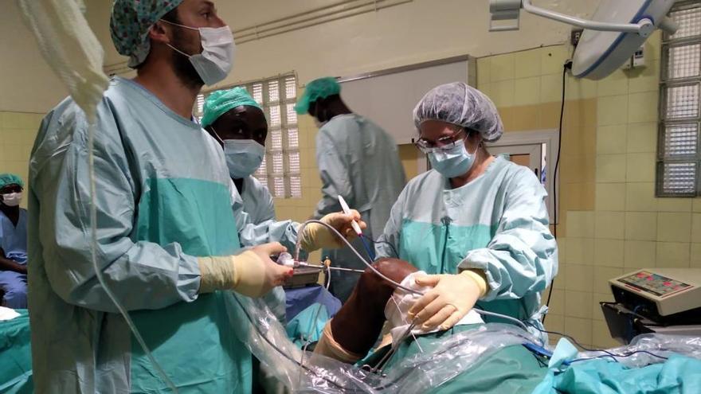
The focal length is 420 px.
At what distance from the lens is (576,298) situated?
237cm

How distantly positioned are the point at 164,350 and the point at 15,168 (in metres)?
4.65

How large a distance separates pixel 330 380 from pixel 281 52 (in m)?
2.87

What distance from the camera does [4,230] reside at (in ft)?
10.2

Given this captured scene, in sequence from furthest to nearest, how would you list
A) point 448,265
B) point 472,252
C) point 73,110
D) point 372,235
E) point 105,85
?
point 372,235
point 448,265
point 472,252
point 73,110
point 105,85

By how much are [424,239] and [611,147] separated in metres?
1.50

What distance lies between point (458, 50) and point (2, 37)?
3.61m

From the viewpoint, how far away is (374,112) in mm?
2762

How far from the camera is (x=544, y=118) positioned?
2.36 meters

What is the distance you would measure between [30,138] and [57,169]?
461 cm

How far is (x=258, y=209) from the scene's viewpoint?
194cm

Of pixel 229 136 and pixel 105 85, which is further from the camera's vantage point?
pixel 229 136

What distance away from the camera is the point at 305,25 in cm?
320

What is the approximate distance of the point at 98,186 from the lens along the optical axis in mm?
716

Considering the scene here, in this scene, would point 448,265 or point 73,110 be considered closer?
point 73,110

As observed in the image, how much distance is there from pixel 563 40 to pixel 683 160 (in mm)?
857

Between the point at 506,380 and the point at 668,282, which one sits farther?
the point at 668,282

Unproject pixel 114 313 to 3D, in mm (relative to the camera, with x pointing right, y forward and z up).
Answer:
(-434, 767, -214)

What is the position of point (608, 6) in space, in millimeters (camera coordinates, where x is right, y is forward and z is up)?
(827, 1337, 609)

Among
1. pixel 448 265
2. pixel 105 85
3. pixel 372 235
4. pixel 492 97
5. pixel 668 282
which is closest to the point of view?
pixel 105 85

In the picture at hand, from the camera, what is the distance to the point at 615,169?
2.21 metres

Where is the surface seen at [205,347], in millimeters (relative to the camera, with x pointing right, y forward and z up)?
(-289, 835, -301)

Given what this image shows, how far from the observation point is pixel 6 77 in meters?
4.04
